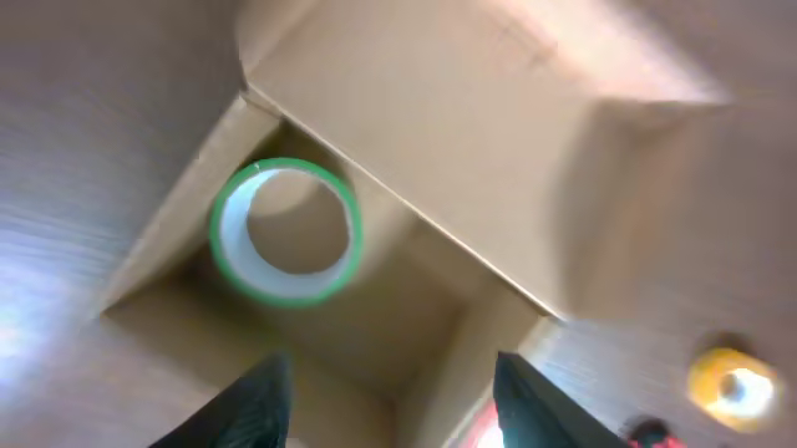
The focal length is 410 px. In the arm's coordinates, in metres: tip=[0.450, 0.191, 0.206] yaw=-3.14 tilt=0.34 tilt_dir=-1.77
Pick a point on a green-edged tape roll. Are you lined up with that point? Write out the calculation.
Green-edged tape roll: pixel (280, 288)
Where the gripper would land: (376, 242)
Gap right in the image ~ -0.067 m
Gap up in the image ~ -0.029 m
Image right, in the arm's axes = (cos(yaw), sin(yaw)) = (cos(-3.14), sin(-3.14)) = (-1.000, -0.002)
Image up, in the arm's axes = (-sin(yaw), cos(yaw)) = (0.002, -1.000)
Move = gap right * image right + gap up * image up = -0.067 * (-1.000, -0.002) + (-0.029) * (0.002, -1.000) = (0.067, 0.029) m
Goal = tip + move = (0.450, 0.191) + (0.067, 0.029) = (0.517, 0.220) m
Length of the move = sqrt(0.067**2 + 0.029**2) = 0.073 m
Lined up (within 0.02 m)? 0.073 >= 0.02, so no
